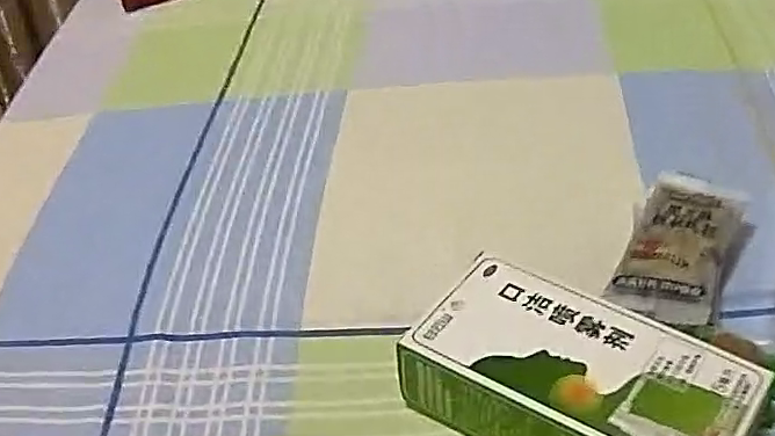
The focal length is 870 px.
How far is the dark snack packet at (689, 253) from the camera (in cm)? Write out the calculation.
Real size ~ 4.2 cm
Opposite edges: (633, 230), (732, 272)
Size in pixels = sqrt((732 - 633)**2 + (272 - 230)**2) = 108 px
Depth = focal length * real size / size in pixels = 870 * 4.2 / 108 = 33.8 cm
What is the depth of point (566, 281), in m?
0.350
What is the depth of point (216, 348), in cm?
33.7
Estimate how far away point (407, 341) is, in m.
0.289
